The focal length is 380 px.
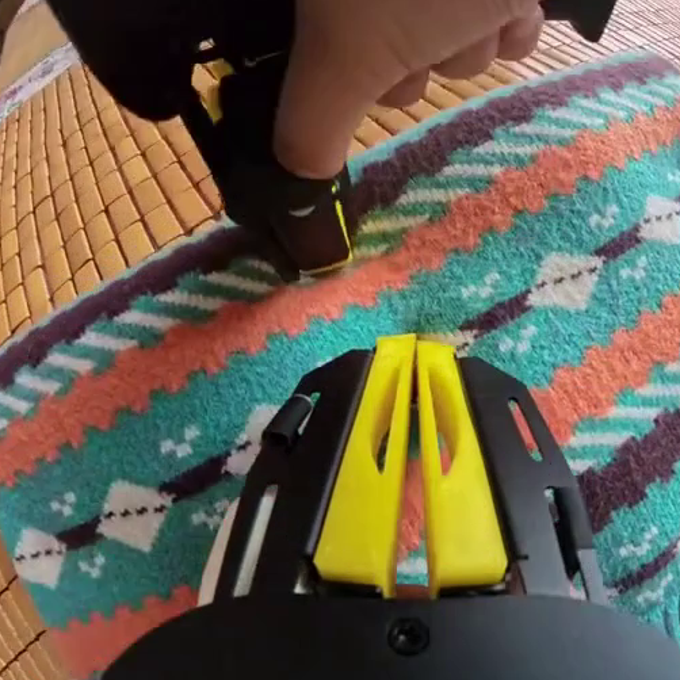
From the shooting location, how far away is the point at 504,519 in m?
0.064

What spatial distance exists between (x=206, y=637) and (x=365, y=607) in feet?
0.084

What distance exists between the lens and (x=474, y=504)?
6.9 cm

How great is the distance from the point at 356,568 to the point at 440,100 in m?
0.309

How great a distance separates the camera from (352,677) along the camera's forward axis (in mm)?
41

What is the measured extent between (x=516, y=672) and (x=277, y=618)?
36 millimetres

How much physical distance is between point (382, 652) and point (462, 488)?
3.8 cm

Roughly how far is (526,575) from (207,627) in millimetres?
54

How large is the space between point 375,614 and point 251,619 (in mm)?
19

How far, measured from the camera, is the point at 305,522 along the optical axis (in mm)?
70

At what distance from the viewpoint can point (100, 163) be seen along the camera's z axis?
326mm

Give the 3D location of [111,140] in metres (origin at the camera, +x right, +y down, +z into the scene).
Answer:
(-0.247, -0.200, 0.336)

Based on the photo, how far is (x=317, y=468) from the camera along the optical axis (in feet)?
0.265

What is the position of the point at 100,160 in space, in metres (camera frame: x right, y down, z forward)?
(-0.249, -0.173, 0.327)

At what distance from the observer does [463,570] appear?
2.27 inches

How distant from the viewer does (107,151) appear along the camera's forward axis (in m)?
0.331

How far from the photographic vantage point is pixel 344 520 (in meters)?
0.070

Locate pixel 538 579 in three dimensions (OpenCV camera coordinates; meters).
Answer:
(0.032, 0.042, 0.052)
